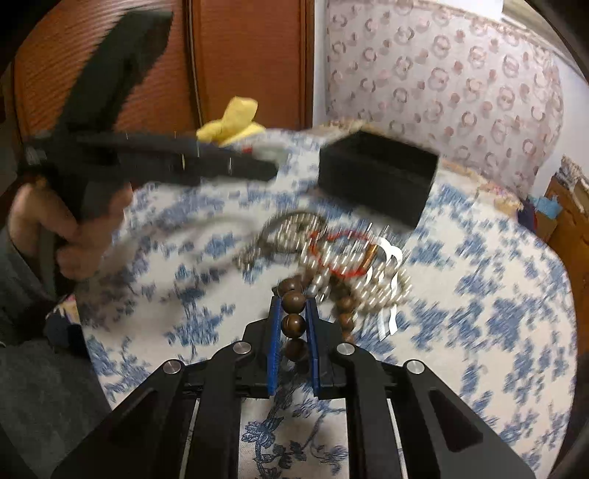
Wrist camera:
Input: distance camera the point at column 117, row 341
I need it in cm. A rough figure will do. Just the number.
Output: 14
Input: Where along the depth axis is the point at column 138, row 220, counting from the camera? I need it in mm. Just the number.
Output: 247
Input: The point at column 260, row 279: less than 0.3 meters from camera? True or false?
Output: true
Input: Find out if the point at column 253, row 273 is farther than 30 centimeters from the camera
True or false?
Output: false
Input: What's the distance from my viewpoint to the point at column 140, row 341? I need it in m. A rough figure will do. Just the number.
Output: 0.14
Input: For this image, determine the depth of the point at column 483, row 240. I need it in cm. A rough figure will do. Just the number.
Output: 21
